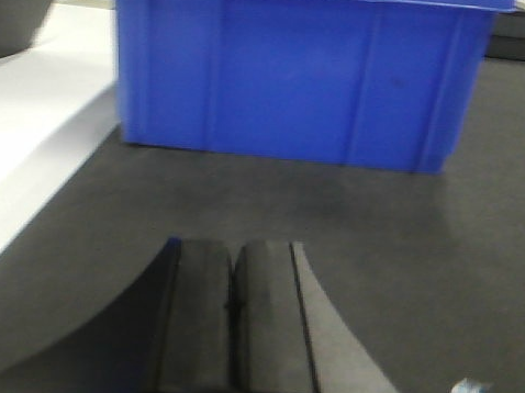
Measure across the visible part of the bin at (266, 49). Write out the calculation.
Real size: about 31.8 cm
Opposite edges: (116, 35), (477, 71)
Size in the image = sqrt((477 - 116)^2 + (71 - 35)^2) = 363 px
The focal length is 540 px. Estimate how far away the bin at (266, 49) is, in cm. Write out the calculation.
Depth = focal length * real size / size in the image = 540 * 31.8 / 363 = 47.3 cm
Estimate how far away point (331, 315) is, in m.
0.09
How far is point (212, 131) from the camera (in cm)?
51.1
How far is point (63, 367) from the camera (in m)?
0.07
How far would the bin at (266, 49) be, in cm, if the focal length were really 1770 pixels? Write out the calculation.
Depth = focal length * real size / size in the image = 1770 * 31.8 / 363 = 155.1 cm
